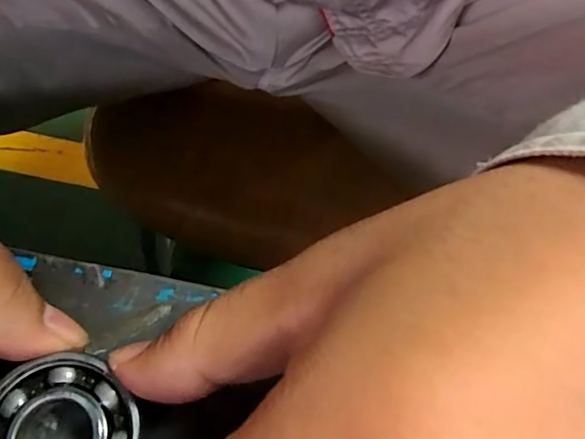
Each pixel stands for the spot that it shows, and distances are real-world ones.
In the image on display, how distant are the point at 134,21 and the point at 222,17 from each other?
6.1 cm

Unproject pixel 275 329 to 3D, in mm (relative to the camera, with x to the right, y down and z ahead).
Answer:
(-3, 21, 101)

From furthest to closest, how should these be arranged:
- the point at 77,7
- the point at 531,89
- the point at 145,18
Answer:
the point at 145,18 → the point at 77,7 → the point at 531,89

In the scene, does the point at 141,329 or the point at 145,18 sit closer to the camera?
the point at 141,329

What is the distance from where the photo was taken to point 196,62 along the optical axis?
400 mm

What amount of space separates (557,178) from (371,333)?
0.149 feet

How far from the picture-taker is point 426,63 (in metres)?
0.305

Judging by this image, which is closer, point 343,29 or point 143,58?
point 343,29

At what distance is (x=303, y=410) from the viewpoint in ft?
0.207

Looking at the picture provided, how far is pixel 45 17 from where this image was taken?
0.952 feet

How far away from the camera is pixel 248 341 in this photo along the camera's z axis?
104 millimetres

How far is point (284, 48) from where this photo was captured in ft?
1.268

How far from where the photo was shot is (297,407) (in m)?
0.064

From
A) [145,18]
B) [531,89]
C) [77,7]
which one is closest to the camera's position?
[531,89]

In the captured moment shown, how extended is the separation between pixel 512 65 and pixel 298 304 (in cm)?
22.8

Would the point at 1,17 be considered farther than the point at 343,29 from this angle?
No

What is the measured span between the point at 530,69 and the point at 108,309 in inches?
9.02

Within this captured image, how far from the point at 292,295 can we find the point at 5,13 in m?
0.260

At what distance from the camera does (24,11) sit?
0.279 metres

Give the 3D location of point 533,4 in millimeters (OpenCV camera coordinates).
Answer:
(123, -110, 284)

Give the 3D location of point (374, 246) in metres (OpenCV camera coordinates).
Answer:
(0.014, 0.005, 0.095)

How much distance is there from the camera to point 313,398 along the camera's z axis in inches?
2.48

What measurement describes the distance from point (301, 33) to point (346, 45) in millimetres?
80
